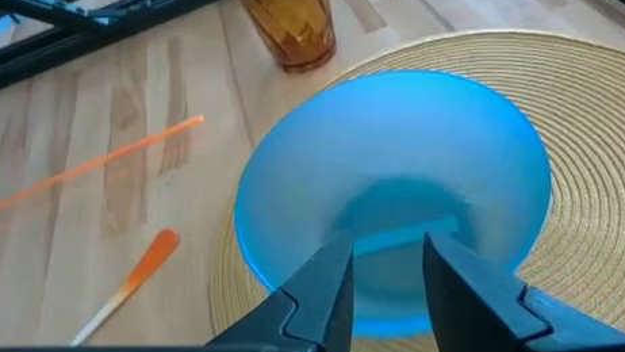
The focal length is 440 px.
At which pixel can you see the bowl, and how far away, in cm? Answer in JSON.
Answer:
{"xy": [390, 183], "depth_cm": 31.6}

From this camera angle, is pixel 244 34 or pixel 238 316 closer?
pixel 238 316

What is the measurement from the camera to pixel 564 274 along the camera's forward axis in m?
0.239

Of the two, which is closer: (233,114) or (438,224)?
(438,224)

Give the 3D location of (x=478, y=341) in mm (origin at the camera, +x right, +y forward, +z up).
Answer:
(27, 70, -27)

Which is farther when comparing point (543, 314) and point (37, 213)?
point (37, 213)

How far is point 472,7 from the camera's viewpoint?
0.421 metres

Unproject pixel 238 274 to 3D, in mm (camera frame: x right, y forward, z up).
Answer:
(-50, 312, -68)

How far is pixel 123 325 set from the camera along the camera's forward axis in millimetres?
315

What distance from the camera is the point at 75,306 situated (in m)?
0.339

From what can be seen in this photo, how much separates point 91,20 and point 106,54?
0.140 feet

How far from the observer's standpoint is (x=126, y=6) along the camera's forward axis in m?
0.600

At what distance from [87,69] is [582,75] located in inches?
21.67

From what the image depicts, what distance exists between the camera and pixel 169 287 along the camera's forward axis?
323 millimetres

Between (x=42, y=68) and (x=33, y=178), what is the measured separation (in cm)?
21.3

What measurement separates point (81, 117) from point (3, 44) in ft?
0.899

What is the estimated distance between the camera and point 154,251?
0.350 meters

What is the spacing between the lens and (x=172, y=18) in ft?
1.950
